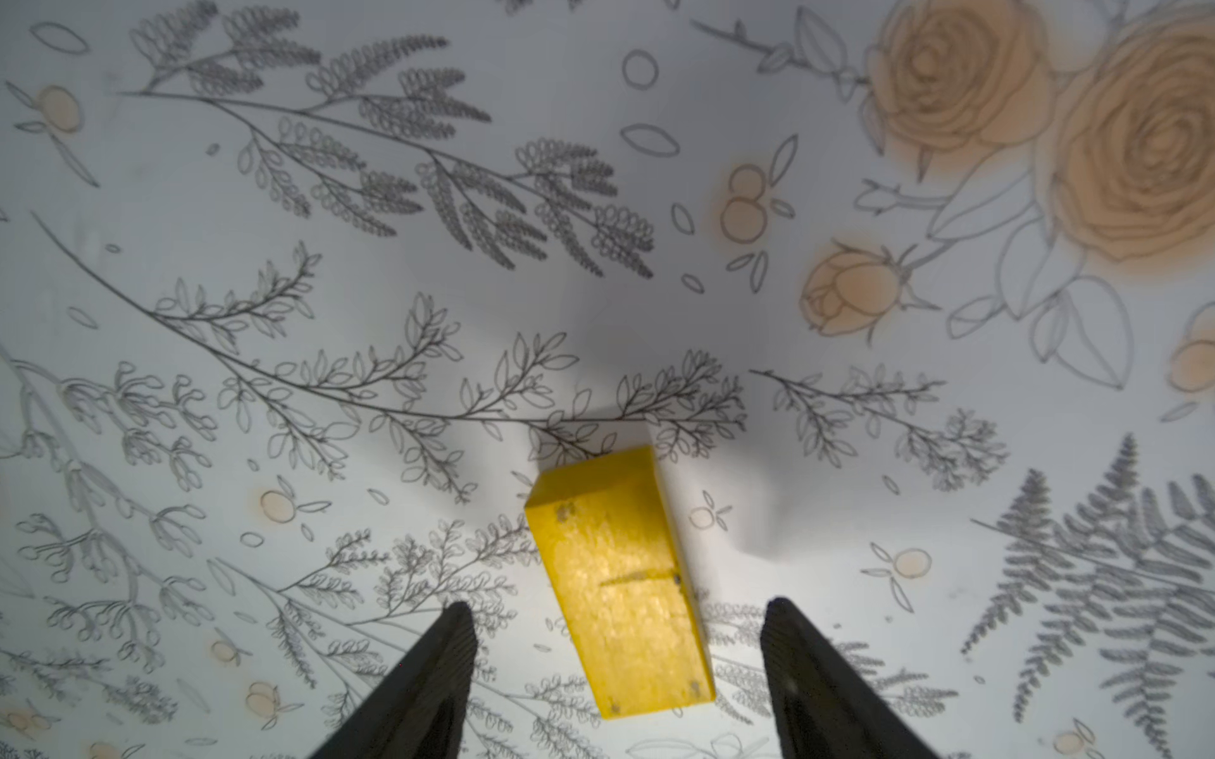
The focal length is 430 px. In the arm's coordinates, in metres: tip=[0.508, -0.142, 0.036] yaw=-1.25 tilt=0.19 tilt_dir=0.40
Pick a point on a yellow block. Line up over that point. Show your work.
Yellow block: pixel (610, 558)
Where the gripper would land: (614, 616)
Gap right in the picture ≈ -0.001 m
Gap up in the picture ≈ 0.014 m
Picture right, in the arm's axes = (cos(yaw), sin(yaw)) = (cos(-1.25), sin(-1.25)) = (0.315, -0.949)
Picture up, in the arm's axes = (-sin(yaw), cos(yaw)) = (0.949, 0.315)
Move = gap right × picture right + gap up × picture up = -0.001 × (0.315, -0.949) + 0.014 × (0.949, 0.315) = (0.013, 0.005) m
Target = tip + move = (0.508, -0.142) + (0.013, 0.005) = (0.521, -0.137) m
Distance to move = √(0.013² + 0.005²) = 0.014 m
Lined up to begin with (within 0.02 m)? 0.014 < 0.02, so yes
